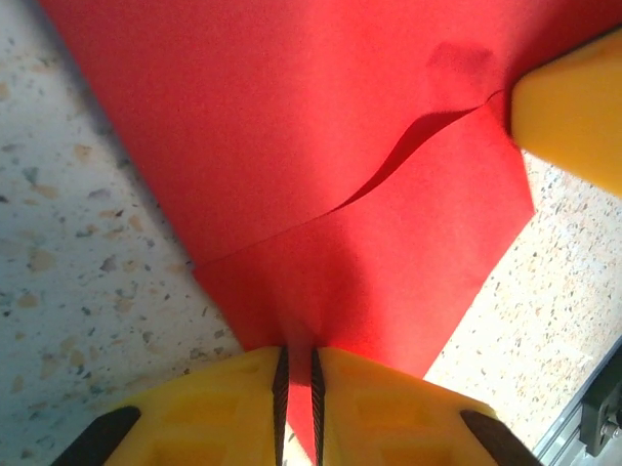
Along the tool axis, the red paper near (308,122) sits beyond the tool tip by 1.2 centimetres.
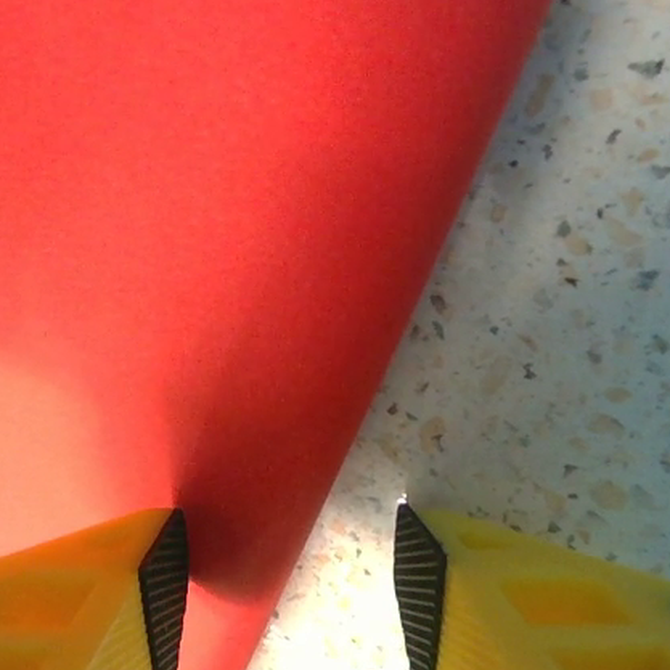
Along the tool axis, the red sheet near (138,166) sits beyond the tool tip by 2.3 centimetres.
